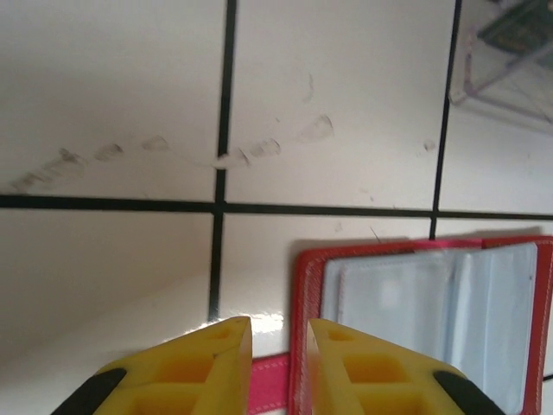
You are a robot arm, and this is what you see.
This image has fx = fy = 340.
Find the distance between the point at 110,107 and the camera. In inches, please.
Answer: I'd say 3.8 inches.
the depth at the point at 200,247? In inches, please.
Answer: Looks like 4.4 inches.
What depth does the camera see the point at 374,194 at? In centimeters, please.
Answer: About 13.9 centimeters from the camera.
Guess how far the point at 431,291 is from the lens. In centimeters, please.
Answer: Looks like 15.6 centimeters.
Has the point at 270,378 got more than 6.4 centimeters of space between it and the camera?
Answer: yes
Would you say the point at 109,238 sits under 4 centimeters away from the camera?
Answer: no
